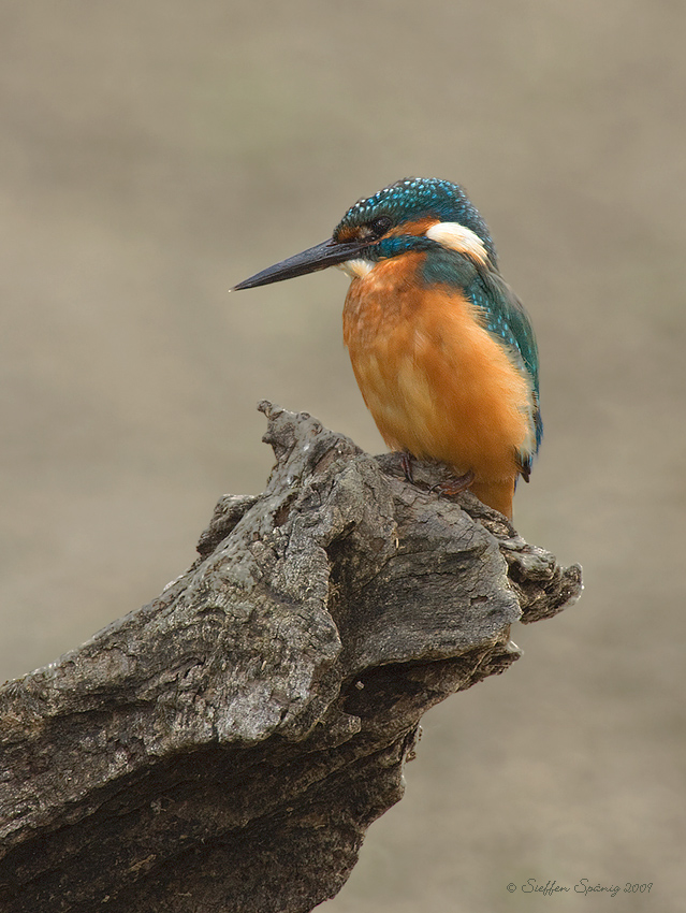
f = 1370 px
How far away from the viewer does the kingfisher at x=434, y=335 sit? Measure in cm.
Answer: 37.8 cm
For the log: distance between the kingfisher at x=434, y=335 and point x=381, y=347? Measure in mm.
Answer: 17 mm
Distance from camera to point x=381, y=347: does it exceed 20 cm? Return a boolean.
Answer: true
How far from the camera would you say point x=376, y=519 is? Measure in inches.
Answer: 12.5 in
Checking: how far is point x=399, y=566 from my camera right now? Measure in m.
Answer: 0.322 m
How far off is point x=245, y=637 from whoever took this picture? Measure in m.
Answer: 0.298 m
